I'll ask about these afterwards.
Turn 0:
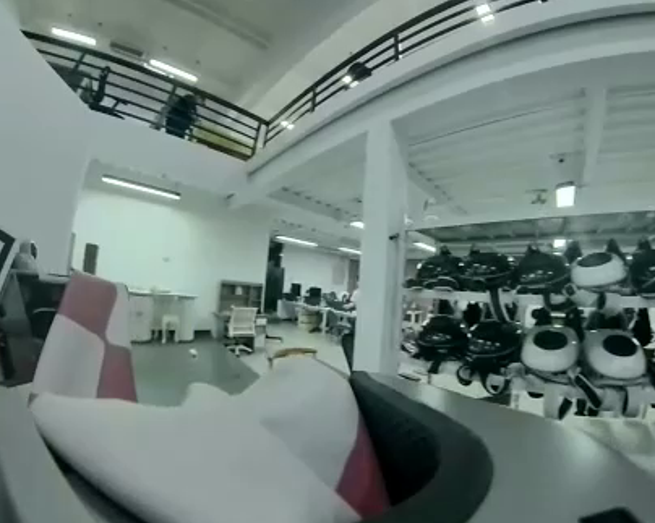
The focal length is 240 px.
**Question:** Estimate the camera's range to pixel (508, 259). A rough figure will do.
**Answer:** Approximately 1.2 m

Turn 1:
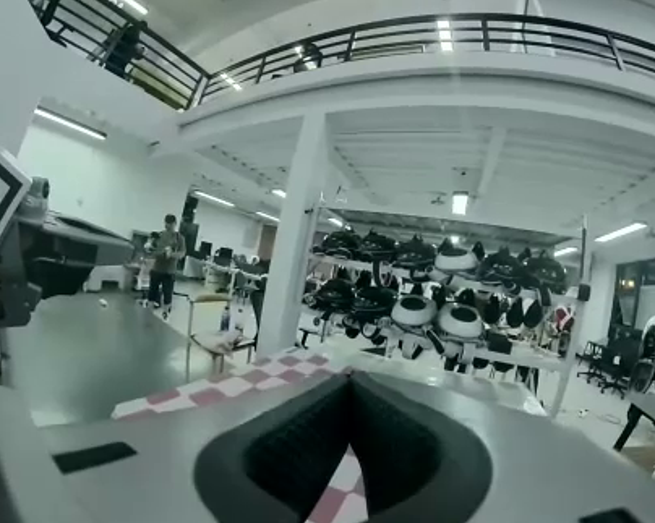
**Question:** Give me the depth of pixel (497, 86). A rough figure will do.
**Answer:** Approximately 1.2 m

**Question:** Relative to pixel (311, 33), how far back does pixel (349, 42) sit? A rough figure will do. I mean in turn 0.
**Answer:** Approximately 1.1 m

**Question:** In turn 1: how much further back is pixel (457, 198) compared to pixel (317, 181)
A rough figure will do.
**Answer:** Approximately 0.8 m

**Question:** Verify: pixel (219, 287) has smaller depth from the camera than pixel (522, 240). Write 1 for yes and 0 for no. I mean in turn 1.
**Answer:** 0

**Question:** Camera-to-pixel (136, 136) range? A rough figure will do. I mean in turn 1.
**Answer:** Approximately 3.5 m

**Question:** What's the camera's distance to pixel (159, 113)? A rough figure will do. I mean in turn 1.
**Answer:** Approximately 2.8 m

